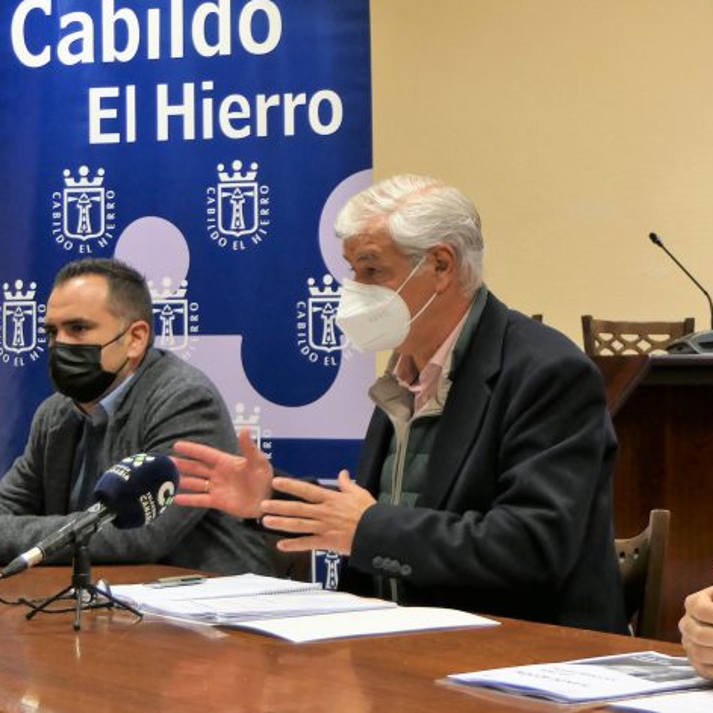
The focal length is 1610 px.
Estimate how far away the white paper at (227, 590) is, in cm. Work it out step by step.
Opposite edges: (116, 599), (315, 583)
Physical span ≈ 29.9 cm
Span in pixels = √((315 − 116)² + (599 − 583)²) = 200 px
Distance = focal length × physical span ÷ span in pixels = 1610 × 29.9 ÷ 200 = 240.7 cm
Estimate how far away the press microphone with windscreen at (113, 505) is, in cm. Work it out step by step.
Opposite edges: (10, 576), (139, 453)
Physical span ≈ 24.8 cm
Span in pixels = √((139 − 10)² + (576 − 453)²) = 178 px
Distance = focal length × physical span ÷ span in pixels = 1610 × 24.8 ÷ 178 = 224.3 cm
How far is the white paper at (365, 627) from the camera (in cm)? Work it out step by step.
Opposite edges: (234, 625), (496, 622)
Physical span ≈ 33.6 cm
Span in pixels = √((496 − 234)² + (625 − 622)²) = 262 px
Distance = focal length × physical span ÷ span in pixels = 1610 × 33.6 ÷ 262 = 206.5 cm
